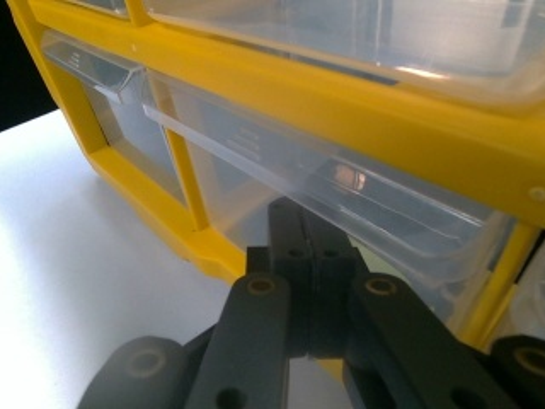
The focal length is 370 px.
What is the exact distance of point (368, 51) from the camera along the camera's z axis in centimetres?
7.1

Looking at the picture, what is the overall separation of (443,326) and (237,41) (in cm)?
8.2

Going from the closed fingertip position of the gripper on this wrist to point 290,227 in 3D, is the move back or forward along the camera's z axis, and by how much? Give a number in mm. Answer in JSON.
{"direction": "back", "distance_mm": 20}

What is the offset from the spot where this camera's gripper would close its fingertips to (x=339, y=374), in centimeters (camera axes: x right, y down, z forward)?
(1.9, 5.8, 2.7)

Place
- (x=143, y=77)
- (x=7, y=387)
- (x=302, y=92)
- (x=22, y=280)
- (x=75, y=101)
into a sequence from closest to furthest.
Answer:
(x=302, y=92), (x=143, y=77), (x=7, y=387), (x=22, y=280), (x=75, y=101)

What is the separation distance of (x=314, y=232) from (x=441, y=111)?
41mm

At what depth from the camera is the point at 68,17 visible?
0.503ft

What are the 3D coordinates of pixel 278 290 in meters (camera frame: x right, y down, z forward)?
(0.001, 0.016, 0.070)

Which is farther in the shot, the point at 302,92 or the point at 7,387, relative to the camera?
the point at 7,387

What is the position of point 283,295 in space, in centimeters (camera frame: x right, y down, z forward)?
(0.2, 1.7, 6.8)

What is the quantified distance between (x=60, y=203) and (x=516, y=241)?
0.264 meters

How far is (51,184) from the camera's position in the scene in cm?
26.7

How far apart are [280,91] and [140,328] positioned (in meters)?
0.137

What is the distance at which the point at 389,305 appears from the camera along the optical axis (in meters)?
0.066

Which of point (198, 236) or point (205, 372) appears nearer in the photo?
point (205, 372)

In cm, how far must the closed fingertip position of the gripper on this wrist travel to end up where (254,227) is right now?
4.2

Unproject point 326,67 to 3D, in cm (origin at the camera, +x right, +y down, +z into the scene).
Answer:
(1.1, -2.9, 7.9)

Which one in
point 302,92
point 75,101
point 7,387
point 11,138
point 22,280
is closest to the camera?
point 302,92

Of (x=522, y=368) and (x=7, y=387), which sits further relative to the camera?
(x=7, y=387)

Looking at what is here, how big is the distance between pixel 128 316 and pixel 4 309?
0.226 feet

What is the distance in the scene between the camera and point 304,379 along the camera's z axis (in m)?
0.145

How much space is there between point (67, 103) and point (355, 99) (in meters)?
0.219

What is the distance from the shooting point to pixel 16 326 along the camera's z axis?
17.8cm

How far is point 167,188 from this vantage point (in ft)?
0.670

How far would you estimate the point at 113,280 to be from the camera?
0.194 m

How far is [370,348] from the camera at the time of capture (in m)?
0.063

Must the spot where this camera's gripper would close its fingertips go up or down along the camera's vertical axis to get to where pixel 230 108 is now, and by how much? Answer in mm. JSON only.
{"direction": "up", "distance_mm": 32}
